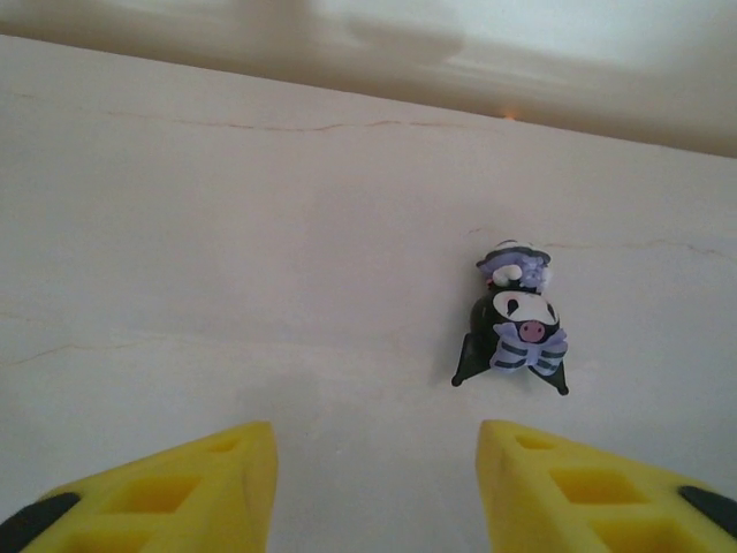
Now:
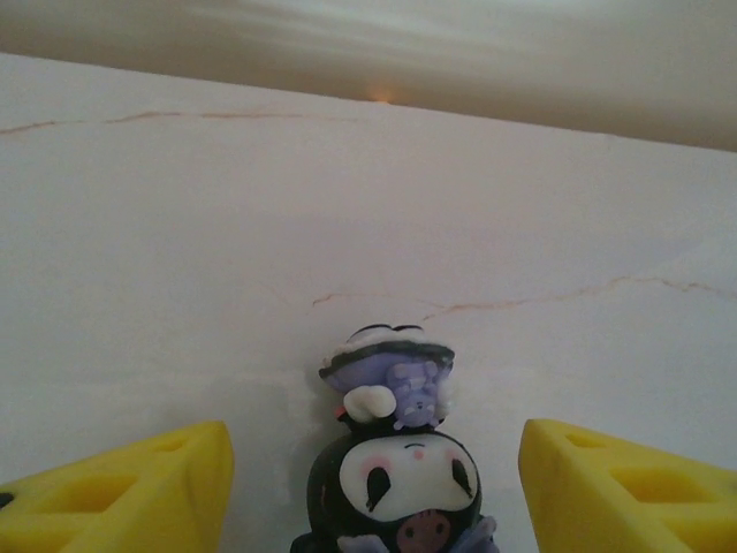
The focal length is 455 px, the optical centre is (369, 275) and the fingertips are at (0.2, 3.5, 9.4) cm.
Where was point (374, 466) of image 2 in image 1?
[512, 299]
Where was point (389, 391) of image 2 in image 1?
[519, 267]
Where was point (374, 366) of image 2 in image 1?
[510, 257]
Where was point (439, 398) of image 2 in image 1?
[542, 275]
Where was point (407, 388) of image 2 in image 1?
[527, 267]
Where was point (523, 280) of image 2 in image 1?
[591, 234]
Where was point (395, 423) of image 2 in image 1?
[520, 283]
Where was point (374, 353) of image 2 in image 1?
[510, 251]
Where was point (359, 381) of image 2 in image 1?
[502, 264]
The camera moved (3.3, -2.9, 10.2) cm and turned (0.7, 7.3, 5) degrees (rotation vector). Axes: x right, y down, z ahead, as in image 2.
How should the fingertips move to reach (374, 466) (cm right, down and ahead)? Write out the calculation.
Same point in image 1: (512, 299)
Lens distortion: small
With the camera's turn undone = (512, 299) rotated by (-0.7, -7.3, -5) degrees = (452, 294)
Shift in y = 294 - 466 = -172 px
Pixels from centre = 294 - 275 = 19 px
Depth = (focal length * move down - pixels from centre * move ahead) / shift = (455 * (-2.9) - 19 * 10.2) / (-172) = (-1319.5 - 193.8) / (-172) = -1513.3 / (-172) = 8.8 cm
Right of the camera = (x - centre x) * depth / focal length = (374 - 369) * 8.8 / 455 = 0.1 cm
Down from the camera = (y - centre y) * depth / focal length = (466 - 275) * 8.8 / 455 = 3.7 cm
Offset = (right, down, depth) - fingertips = (0.1, 3.7, 8.8) - (0.2, 3.5, 9.4) = (-0.1, 0.2, -0.6) cm
Would closing now pinch that exact spot? yes
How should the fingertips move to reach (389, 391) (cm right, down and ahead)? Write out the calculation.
Same point in image 1: (519, 267)
Lens distortion: small
With the camera's turn undone = (519, 267) rotated by (-0.7, -7.3, -5) degrees = (456, 263)
Shift in y = 263 - 391 = -128 px
Pixels from centre = 263 - 275 = -12 px
Depth = (focal length * move down - pixels from centre * move ahead) / shift = (455 * (-2.9) - (-12) * 10.2) / (-128) = (-1319.5 - (-122.4)) / (-128) = -1197.1 / (-128) = 9.4 cm
Right of the camera = (x - centre x) * depth / focal length = (389 - 369) * 9.4 / 455 = 0.4 cm
Down from the camera = (y - centre y) * depth / focal length = (391 - 275) * 9.4 / 455 = 2.4 cm
Offset = (right, down, depth) - fingertips = (0.4, 2.4, 9.4) - (0.2, 3.5, 9.4) = (0.2, -1.1, 0.0) cm
Would closing now pinch that exact spot? maybe
